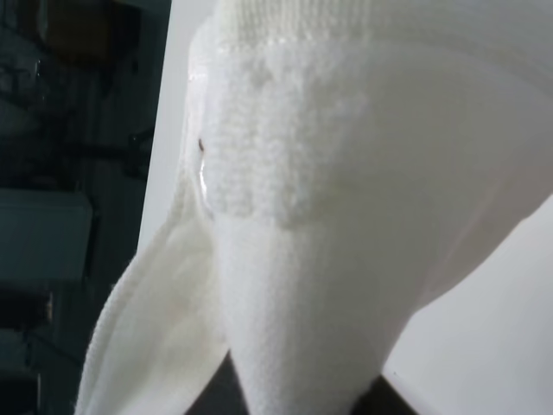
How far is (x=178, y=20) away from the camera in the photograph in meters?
0.53

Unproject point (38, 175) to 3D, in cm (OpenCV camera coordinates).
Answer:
(-123.2, -17.6, 272.0)

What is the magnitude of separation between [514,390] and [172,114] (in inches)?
16.54

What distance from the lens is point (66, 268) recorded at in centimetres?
256.8

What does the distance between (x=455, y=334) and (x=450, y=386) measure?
2.5cm

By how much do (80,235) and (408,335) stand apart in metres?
2.50

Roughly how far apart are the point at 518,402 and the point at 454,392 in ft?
0.11

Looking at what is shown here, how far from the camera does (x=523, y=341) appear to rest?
221 mm

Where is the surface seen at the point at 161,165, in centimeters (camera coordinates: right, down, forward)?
(-12.8, -4.7, 57.1)

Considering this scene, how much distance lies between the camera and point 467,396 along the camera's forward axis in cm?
24.5

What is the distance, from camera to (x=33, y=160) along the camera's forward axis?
8.831 feet

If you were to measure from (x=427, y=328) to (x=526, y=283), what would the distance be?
60 millimetres

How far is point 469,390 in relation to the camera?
24.4 centimetres

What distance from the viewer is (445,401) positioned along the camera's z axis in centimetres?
25.5

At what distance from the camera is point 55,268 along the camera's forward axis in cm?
255.1

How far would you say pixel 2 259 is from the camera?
2452 millimetres

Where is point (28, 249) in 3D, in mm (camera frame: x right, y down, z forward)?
(-1170, 187, 2486)
